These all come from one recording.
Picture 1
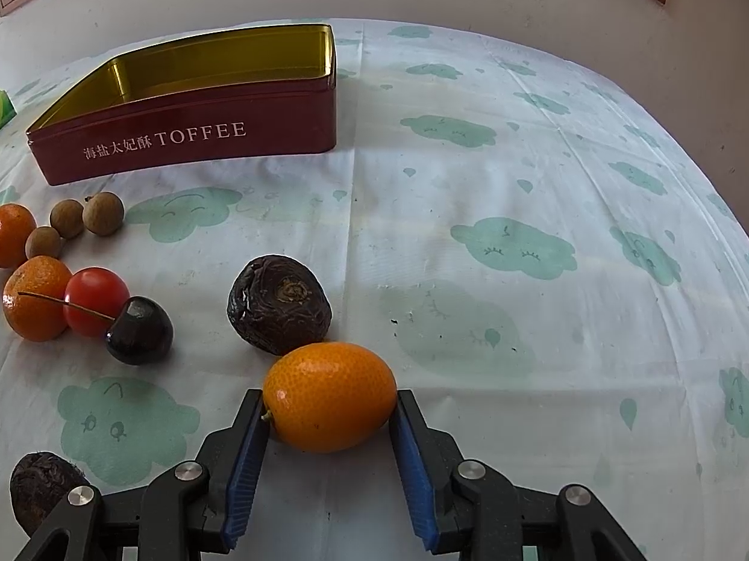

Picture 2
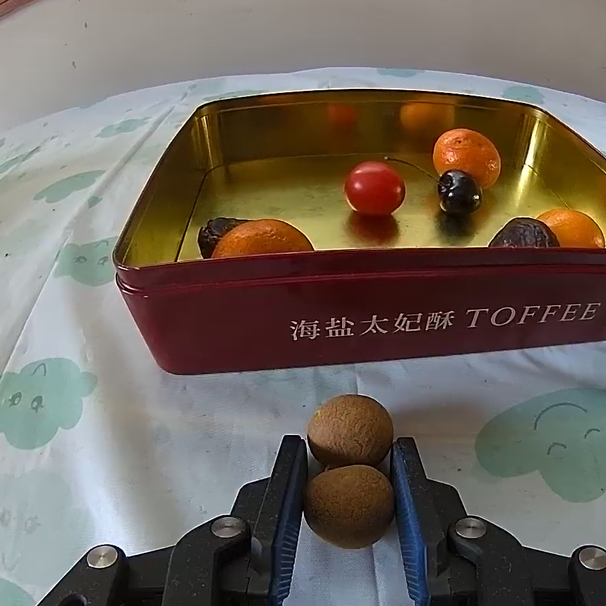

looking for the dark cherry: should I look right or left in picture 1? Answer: left
